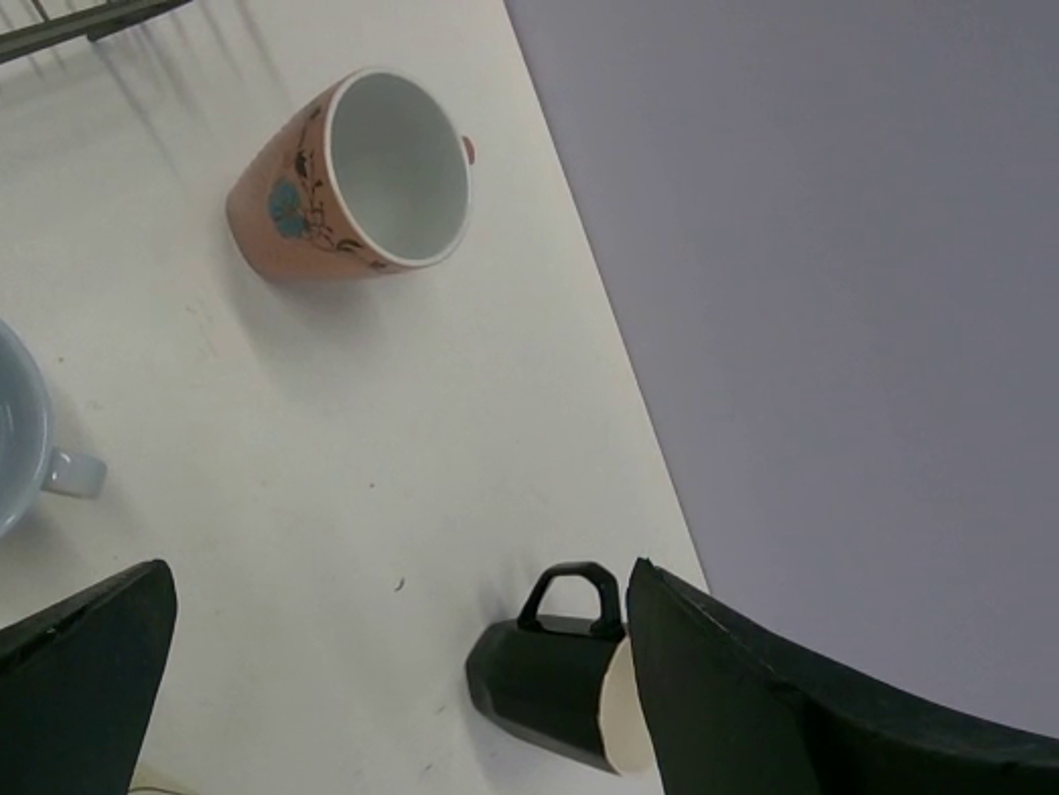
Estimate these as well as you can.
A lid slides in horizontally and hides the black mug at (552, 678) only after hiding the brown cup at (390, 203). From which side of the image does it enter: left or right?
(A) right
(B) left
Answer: (B)
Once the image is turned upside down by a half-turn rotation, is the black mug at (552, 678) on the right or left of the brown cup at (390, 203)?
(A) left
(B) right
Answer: (A)
